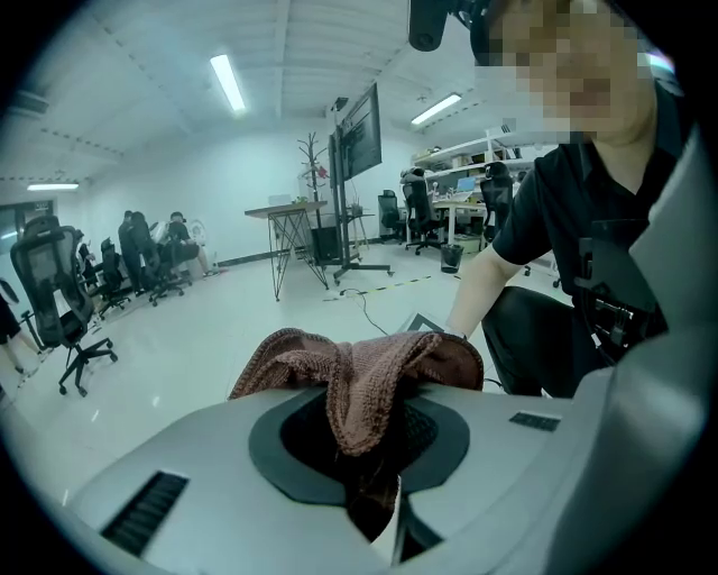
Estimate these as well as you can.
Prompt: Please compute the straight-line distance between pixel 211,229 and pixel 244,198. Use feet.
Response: 2.8

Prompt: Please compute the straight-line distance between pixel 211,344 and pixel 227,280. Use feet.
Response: 5.1

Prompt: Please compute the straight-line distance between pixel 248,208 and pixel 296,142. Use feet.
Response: 5.2

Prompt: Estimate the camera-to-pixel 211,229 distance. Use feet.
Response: 8.3

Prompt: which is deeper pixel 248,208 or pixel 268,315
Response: pixel 248,208

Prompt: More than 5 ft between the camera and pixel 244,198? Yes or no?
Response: Yes

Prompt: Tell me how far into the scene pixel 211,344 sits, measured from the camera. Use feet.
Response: 2.8

